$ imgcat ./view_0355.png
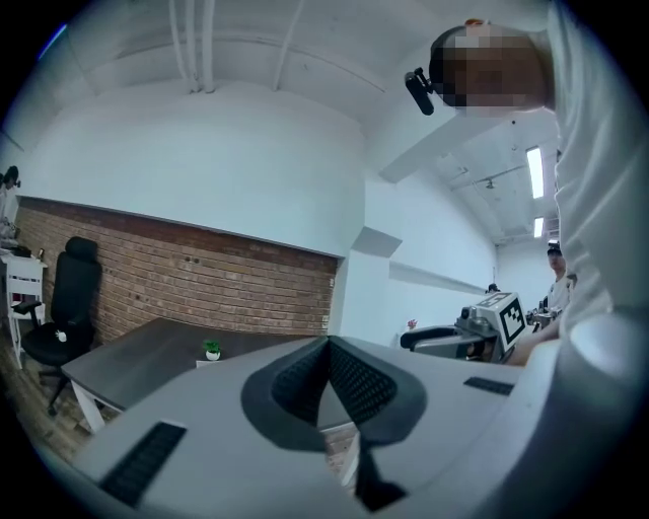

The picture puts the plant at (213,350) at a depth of 54 cm.
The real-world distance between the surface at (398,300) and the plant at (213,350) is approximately 163 cm.
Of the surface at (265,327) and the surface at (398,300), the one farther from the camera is the surface at (398,300).
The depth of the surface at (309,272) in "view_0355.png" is 122 cm.
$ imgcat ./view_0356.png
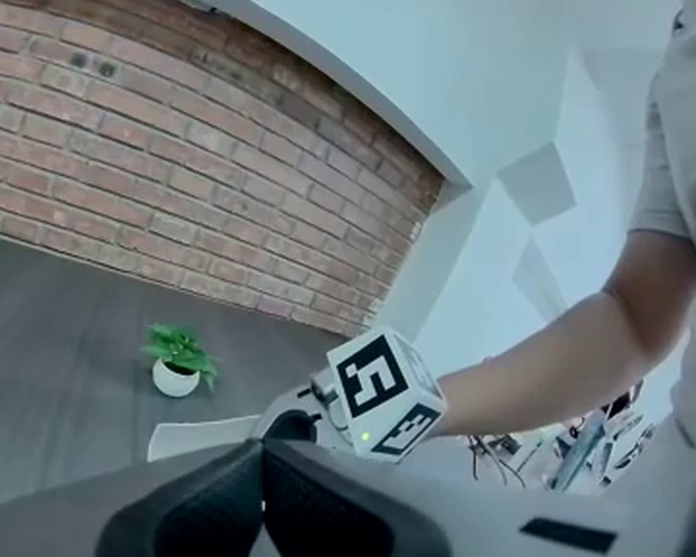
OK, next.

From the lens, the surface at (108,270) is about 55 cm away.
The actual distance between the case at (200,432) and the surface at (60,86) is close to 76 cm.
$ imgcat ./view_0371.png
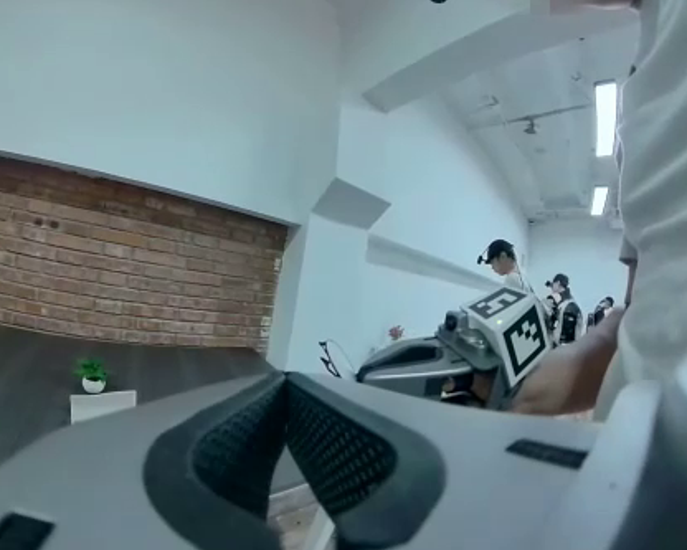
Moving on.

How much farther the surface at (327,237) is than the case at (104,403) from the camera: 84 cm.
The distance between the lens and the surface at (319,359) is 128 cm.
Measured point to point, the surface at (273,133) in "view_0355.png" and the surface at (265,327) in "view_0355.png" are 159 cm apart.
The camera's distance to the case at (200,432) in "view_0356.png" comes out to 25 cm.
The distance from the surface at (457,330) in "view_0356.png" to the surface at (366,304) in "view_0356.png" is 37 cm.
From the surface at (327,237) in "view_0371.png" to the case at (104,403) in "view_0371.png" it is 110 cm.
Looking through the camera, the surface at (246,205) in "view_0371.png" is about 99 cm away.
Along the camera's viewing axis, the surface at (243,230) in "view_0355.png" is 93 cm out.
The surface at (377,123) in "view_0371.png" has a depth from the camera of 122 cm.
